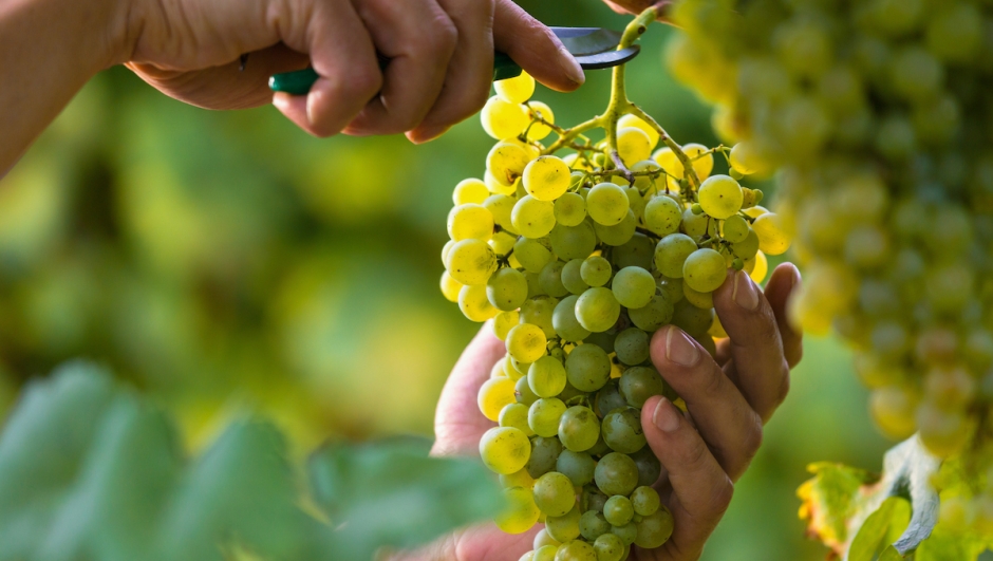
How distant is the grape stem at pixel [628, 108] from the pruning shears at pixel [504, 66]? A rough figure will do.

5 cm

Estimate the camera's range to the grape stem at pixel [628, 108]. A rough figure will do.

39 cm

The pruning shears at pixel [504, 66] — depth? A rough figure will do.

39 cm

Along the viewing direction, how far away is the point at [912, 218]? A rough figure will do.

24 cm

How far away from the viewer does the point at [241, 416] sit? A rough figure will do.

24 cm

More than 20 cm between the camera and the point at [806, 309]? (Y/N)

Y

